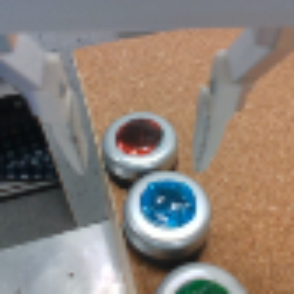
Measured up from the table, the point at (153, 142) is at 4.0 cm.
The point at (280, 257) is 0.0 cm above the table.
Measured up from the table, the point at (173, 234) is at 3.7 cm.
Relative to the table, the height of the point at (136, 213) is 3.8 cm.
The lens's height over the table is 27.9 cm.
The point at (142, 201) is 4.1 cm above the table.
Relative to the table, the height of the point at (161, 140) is 3.9 cm.
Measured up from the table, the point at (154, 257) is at 1.9 cm.
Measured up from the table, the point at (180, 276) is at 3.5 cm.
